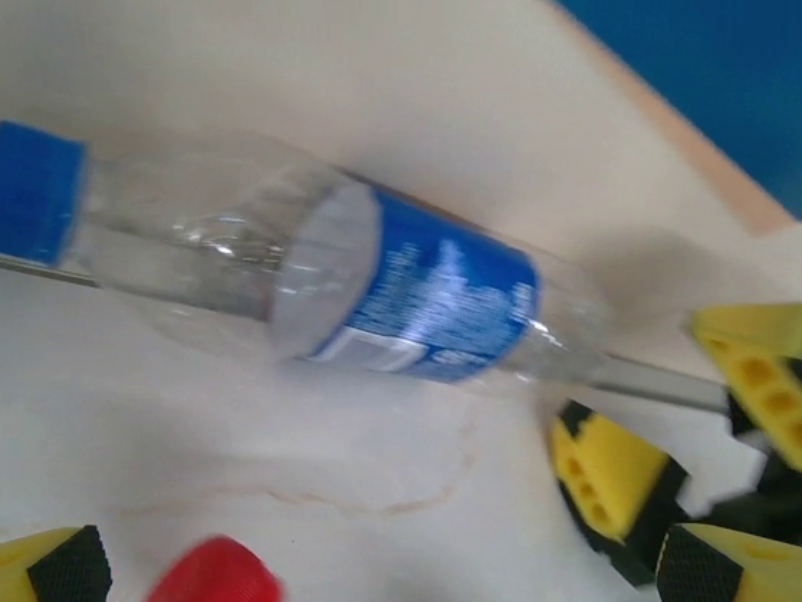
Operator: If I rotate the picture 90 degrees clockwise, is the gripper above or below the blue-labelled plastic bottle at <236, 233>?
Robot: Below.
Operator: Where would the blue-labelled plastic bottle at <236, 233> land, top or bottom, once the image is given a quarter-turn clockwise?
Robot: Top.
